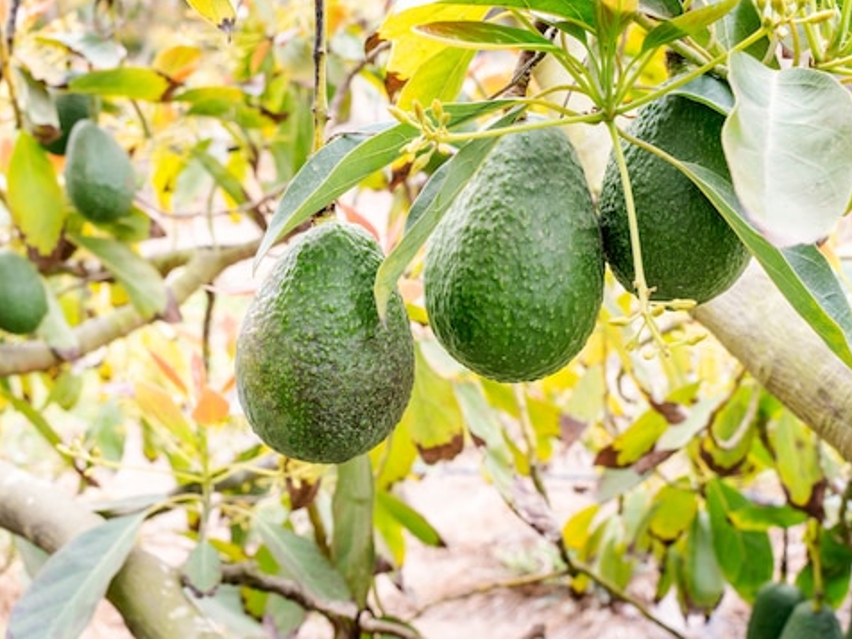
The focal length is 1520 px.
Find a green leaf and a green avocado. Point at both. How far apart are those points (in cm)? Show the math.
Green leaf: at (349, 169), depth ≈ 60.6 cm
Green avocado: at (518, 262), depth ≈ 63.0 cm
Difference across the image ≈ 7.9 cm
Depth difference = 63.0 − 60.6 = 2.4 cm
Total distance = √(difference across the image² + depth difference²) = √(7.9² + 2.4²) = 8.3 cm
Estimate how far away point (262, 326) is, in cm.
67.1
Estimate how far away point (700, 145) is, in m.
0.625
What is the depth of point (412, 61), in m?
0.698
